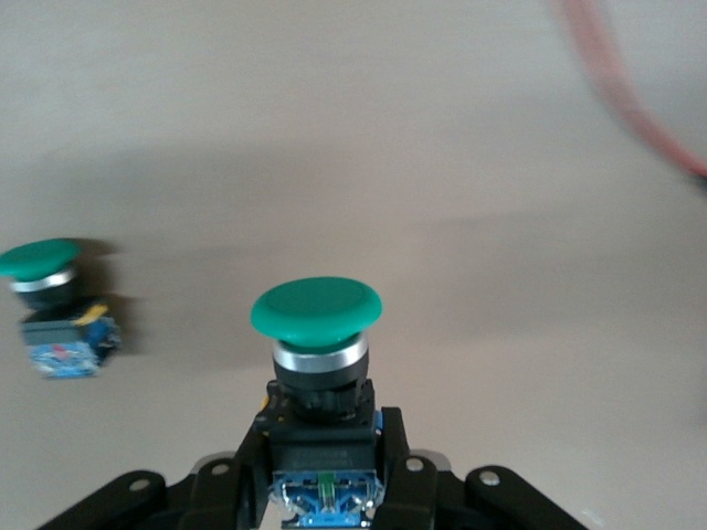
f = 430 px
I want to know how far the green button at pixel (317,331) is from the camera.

~120 millimetres.

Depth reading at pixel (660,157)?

~227 millimetres.

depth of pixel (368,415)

~133 millimetres.

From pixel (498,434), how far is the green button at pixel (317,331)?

~235 millimetres.

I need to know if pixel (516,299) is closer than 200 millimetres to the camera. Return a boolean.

False

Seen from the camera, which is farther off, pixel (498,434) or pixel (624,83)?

Pixel (498,434).

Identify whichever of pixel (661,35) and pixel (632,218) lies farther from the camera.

Pixel (632,218).

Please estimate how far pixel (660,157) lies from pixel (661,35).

~59 millimetres.

